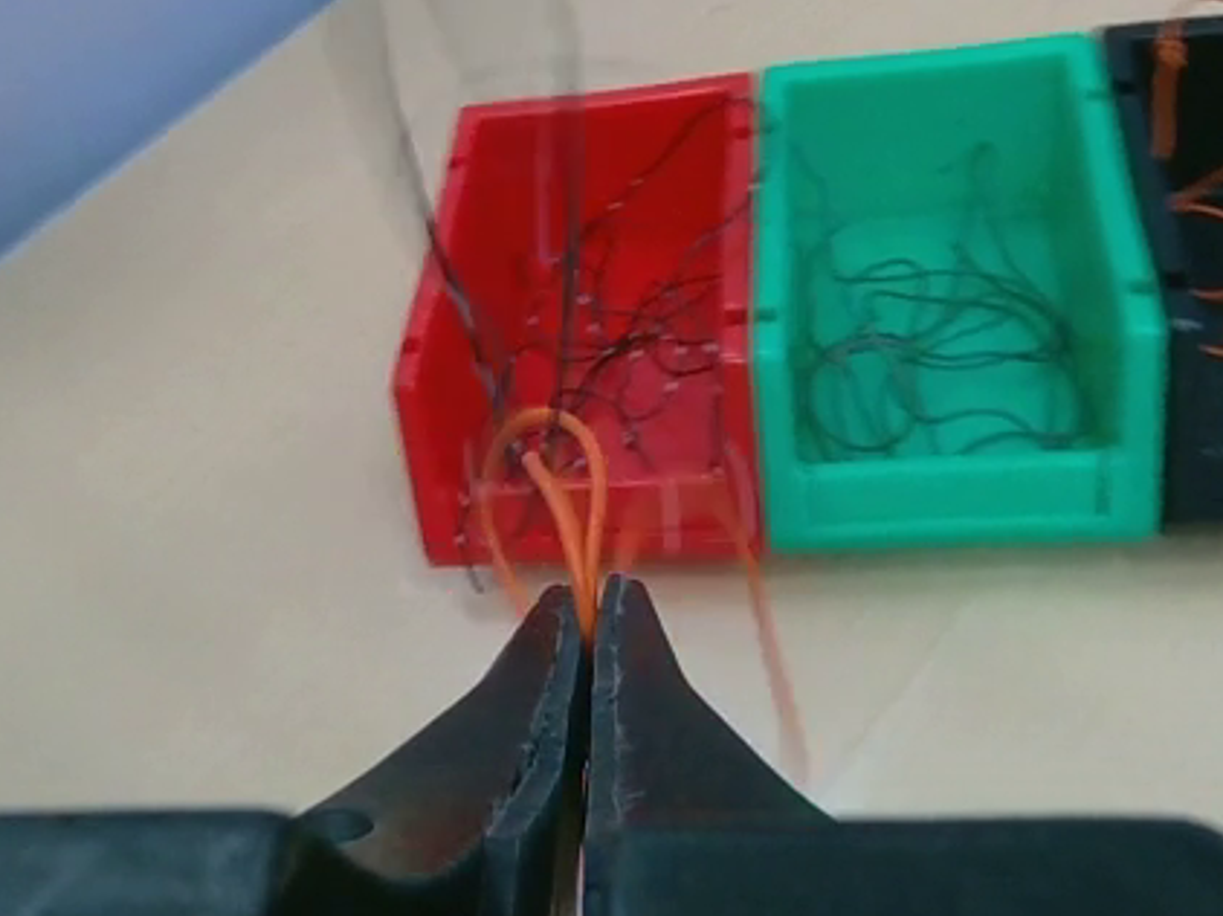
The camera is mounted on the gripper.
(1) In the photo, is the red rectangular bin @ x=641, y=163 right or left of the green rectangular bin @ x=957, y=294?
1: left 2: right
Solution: 1
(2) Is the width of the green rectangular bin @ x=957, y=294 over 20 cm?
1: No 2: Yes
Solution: 1
